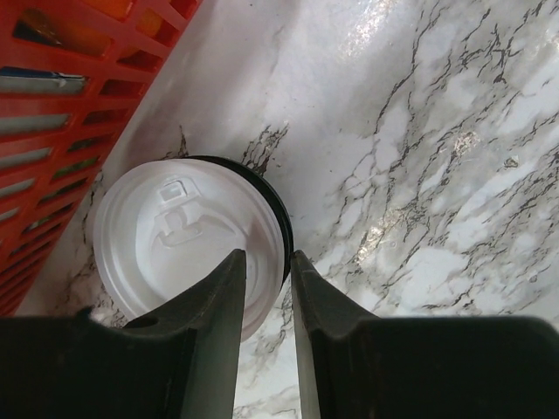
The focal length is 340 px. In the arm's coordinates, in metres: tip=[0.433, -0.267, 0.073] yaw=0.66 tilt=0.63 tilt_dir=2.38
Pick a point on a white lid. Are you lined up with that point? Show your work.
White lid: pixel (171, 218)
Going straight down, the gripper lands at: (271, 245)
Error right in the picture ≈ -0.052 m
Error up in the picture ≈ 0.010 m
Picture right, in the arm's axes = (cos(yaw), sin(yaw)) = (cos(0.66), sin(0.66)) = (0.790, 0.613)
Picture up, in the arm's axes = (-sin(yaw), cos(yaw)) = (-0.613, 0.790)
Move = error right × picture right + error up × picture up = -0.052 × (0.790, 0.613) + 0.010 × (-0.613, 0.790) = (-0.047, -0.024) m
Target = tip + move = (0.433, -0.267) + (-0.047, -0.024) = (0.386, -0.291) m
Distance to move = √((-0.047)² + (-0.024)²) = 0.053 m
Lined up (within 0.02 m)? 0.053 ≥ 0.02, so no
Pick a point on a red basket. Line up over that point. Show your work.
Red basket: pixel (44, 189)
Going straight down, the gripper lands at: (271, 245)
Error right in the picture ≈ -0.089 m
Error up in the picture ≈ 0.030 m
Picture right, in the arm's axes = (cos(yaw), sin(yaw)) = (cos(0.66), sin(0.66)) = (0.790, 0.613)
Picture up, in the arm's axes = (-sin(yaw), cos(yaw)) = (-0.613, 0.790)
Move = error right × picture right + error up × picture up = -0.089 × (0.790, 0.613) + 0.030 × (-0.613, 0.790) = (-0.089, -0.031) m
Target = tip + move = (0.433, -0.267) + (-0.089, -0.031) = (0.344, -0.298) m
Distance to move = √((-0.089)² + (-0.031)²) = 0.094 m
Lined up already (within 0.02 m)? 0.094 ≥ 0.02, so no
